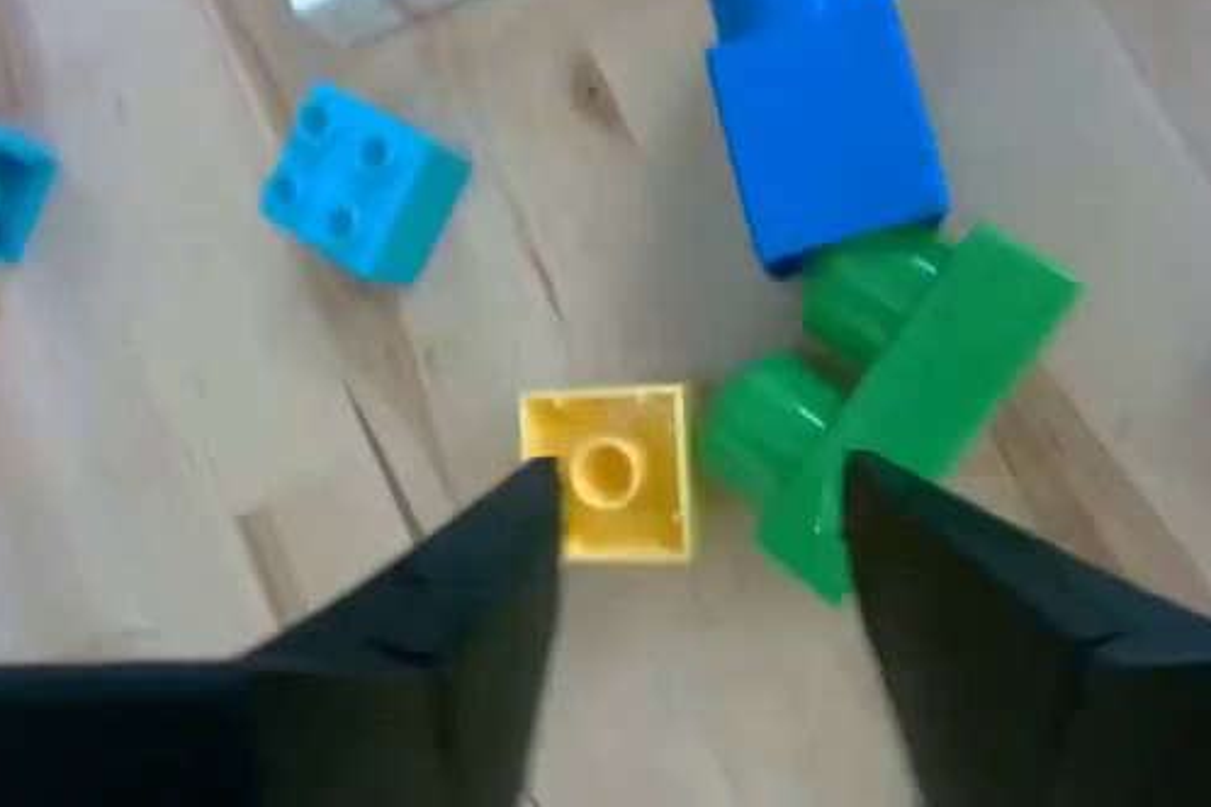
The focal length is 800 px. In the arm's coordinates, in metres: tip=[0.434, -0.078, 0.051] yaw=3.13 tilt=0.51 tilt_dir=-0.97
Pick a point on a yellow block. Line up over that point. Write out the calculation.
Yellow block: pixel (611, 429)
Where the gripper would land: (759, 478)
Offset right in the picture ≈ -0.027 m
Offset up in the picture ≈ 0.009 m
Picture right, in the arm's axes = (cos(yaw), sin(yaw)) = (cos(3.13), sin(3.13)) = (-1.000, 0.012)
Picture up, in the arm's axes = (-sin(yaw), cos(yaw)) = (-0.012, -1.000)
Move = offset right × picture right + offset up × picture up = -0.027 × (-1.000, 0.012) + 0.009 × (-0.012, -1.000) = (0.027, -0.009) m
New position = tip + move = (0.434, -0.078) + (0.027, -0.009) = (0.461, -0.087) m
Length of the move = √(0.027² + (-0.009)²) = 0.028 m
Lined up before moving (within 0.02 m)? 0.028 ≥ 0.02, so no
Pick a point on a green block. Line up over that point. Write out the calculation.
Green block: pixel (942, 312)
Where the gripper would land: (759, 478)
Offset right in the picture ≈ 0.031 m
Offset up in the picture ≈ 0.027 m
Picture right, in the arm's axes = (cos(yaw), sin(yaw)) = (cos(3.13), sin(3.13)) = (-1.000, 0.012)
Picture up, in the arm's axes = (-sin(yaw), cos(yaw)) = (-0.012, -1.000)
Move = offset right × picture right + offset up × picture up = 0.031 × (-1.000, 0.012) + 0.027 × (-0.012, -1.000) = (-0.031, -0.027) m
New position = tip + move = (0.434, -0.078) + (-0.031, -0.027) = (0.403, -0.105) m
Length of the move = √((-0.031)² + (-0.027)²) = 0.041 m
Lined up before moving (within 0.02 m)? 0.041 ≥ 0.02, so no
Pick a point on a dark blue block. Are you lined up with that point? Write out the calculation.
Dark blue block: pixel (832, 151)
Where the gripper would land: (759, 478)
Offset right in the picture ≈ 0.014 m
Offset up in the picture ≈ 0.054 m
Picture right, in the arm's axes = (cos(yaw), sin(yaw)) = (cos(3.13), sin(3.13)) = (-1.000, 0.012)
Picture up, in the arm's axes = (-sin(yaw), cos(yaw)) = (-0.012, -1.000)
Move = offset right × picture right + offset up × picture up = 0.014 × (-1.000, 0.012) + 0.054 × (-0.012, -1.000) = (-0.015, -0.054) m
New position = tip + move = (0.434, -0.078) + (-0.015, -0.054) = (0.419, -0.132) m
Length of the move = √((-0.015)² + (-0.054)²) = 0.056 m
Lined up (within 0.02 m)? 0.056 ≥ 0.02, so no
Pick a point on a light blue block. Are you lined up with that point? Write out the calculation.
Light blue block: pixel (363, 190)
Where the gripper would land: (759, 478)
Offset right in the picture ≈ -0.081 m
Offset up in the picture ≈ 0.058 m
Picture right, in the arm's axes = (cos(yaw), sin(yaw)) = (cos(3.13), sin(3.13)) = (-1.000, 0.012)
Picture up, in the arm's axes = (-sin(yaw), cos(yaw)) = (-0.012, -1.000)
Move = offset right × picture right + offset up × picture up = -0.081 × (-1.000, 0.012) + 0.058 × (-0.012, -1.000) = (0.080, -0.059) m
New position = tip + move = (0.434, -0.078) + (0.080, -0.059) = (0.514, -0.137) m
Length of the move = √(0.080² + (-0.059)²) = 0.099 m
Lined up (within 0.02 m)? 0.099 ≥ 0.02, so no
